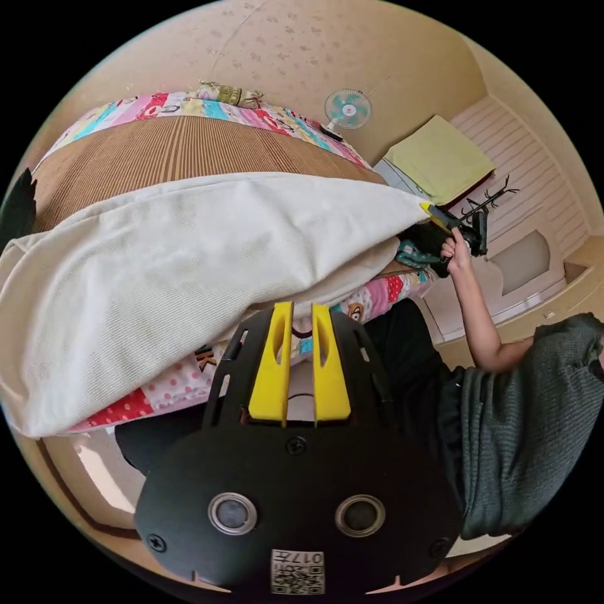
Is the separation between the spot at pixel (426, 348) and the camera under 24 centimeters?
no

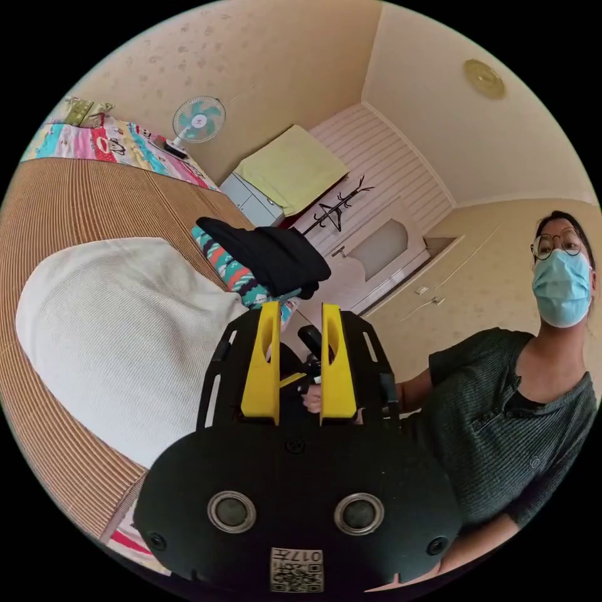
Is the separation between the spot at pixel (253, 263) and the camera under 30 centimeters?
no

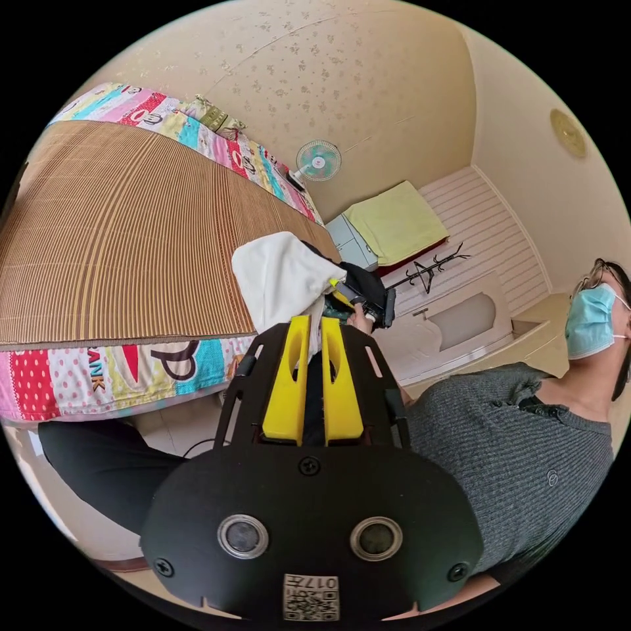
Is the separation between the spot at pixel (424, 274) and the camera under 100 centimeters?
no

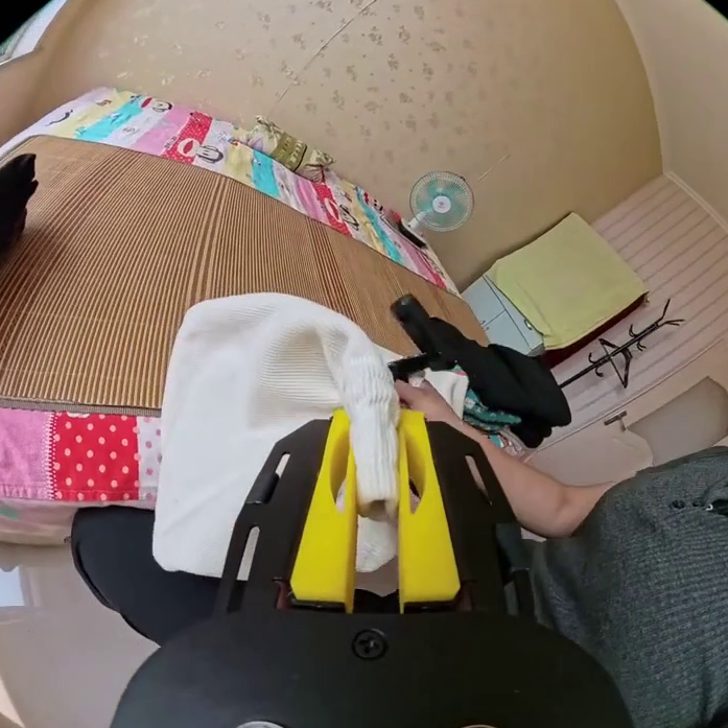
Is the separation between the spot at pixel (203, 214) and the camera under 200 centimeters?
yes

